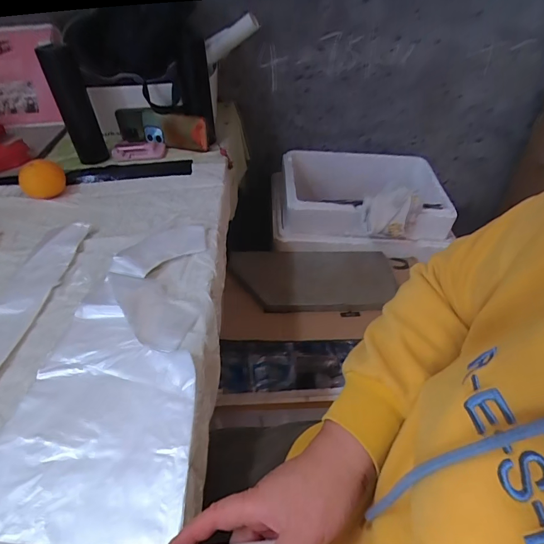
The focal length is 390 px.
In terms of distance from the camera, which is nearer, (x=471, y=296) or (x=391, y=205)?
(x=471, y=296)

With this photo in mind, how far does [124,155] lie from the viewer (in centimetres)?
80.5

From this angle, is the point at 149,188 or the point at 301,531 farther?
the point at 149,188

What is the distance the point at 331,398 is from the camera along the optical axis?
2.765 ft

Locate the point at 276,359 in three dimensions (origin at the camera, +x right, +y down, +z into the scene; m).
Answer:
(0.010, 0.181, 0.803)

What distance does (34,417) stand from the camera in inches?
15.91

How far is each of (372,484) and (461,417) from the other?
0.464 ft

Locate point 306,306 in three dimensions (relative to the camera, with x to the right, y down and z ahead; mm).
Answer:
(74, 74, 838)

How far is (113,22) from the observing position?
803 mm

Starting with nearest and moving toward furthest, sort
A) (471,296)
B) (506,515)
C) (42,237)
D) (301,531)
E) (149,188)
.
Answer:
(506,515) → (301,531) → (471,296) → (42,237) → (149,188)

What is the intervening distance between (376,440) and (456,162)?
1073mm

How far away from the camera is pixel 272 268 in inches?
38.20

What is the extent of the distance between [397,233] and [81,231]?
689 mm

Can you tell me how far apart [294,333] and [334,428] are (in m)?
0.483

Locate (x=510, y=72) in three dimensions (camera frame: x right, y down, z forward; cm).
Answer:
(60.7, -50.8, 98.6)

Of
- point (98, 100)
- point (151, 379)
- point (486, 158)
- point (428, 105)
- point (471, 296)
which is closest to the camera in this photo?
point (471, 296)

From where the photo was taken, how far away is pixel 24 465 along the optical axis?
1.225ft

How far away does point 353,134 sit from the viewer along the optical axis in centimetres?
108.8

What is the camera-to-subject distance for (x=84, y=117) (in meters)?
0.764

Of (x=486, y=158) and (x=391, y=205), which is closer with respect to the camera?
(x=391, y=205)

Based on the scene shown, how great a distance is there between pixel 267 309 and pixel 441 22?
2.388 ft

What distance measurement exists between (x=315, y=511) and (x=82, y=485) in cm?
22.6

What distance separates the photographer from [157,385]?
1.405 feet
